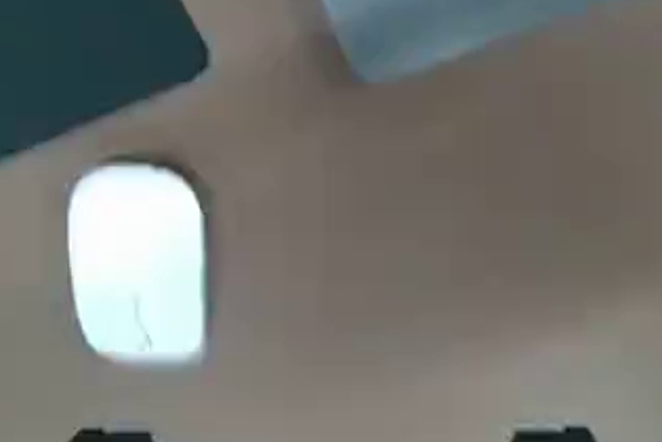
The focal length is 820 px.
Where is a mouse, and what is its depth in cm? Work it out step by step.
Location: (139, 264)
Opposite edges: (68, 264), (207, 264)
Span in the image = 207 - 68 = 139 px
Actual span ≈ 6.3 cm
Distance from the camera = focal length × actual span / span in the image = 820 × 6.3 / 139 = 37.2 cm
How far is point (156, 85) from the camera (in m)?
0.336
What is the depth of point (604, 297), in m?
0.407
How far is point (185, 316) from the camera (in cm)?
38.6
